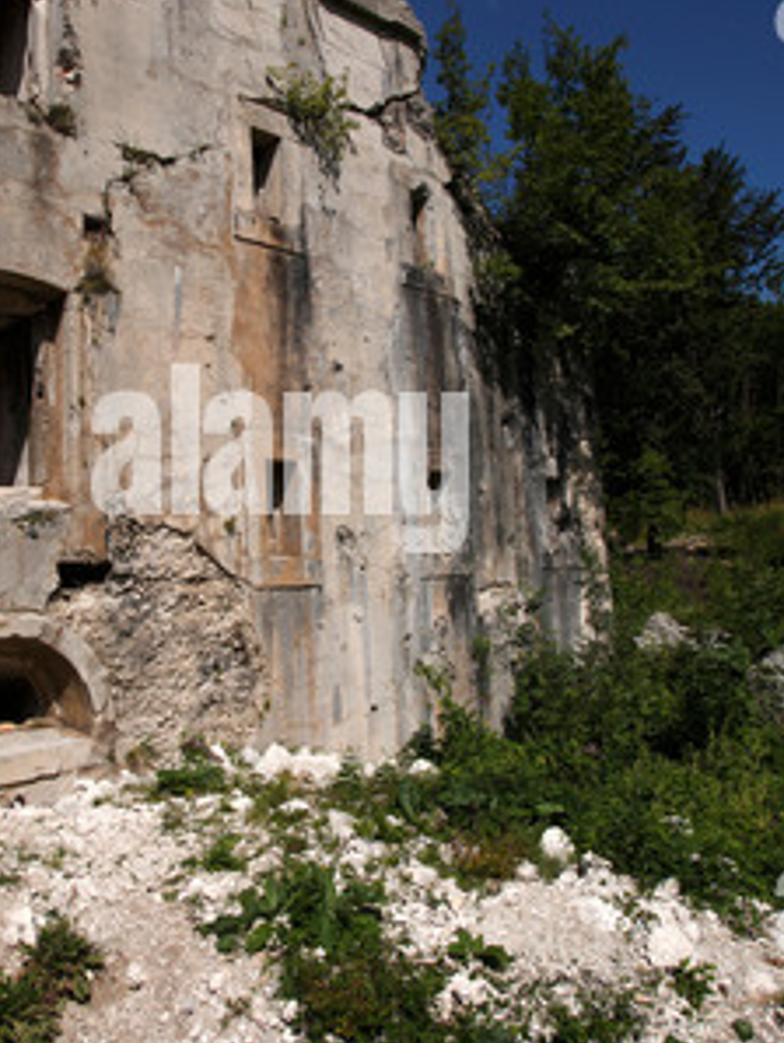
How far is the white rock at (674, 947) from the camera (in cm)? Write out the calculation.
Endpoints: (646, 942), (696, 942)
True size: about 26.1 cm
Size in pixels = 696 - 646 = 50 px
Focal length: about 840 px
Depth = focal length * true size / size in pixels = 840 * 26.1 / 50 = 438.5 cm
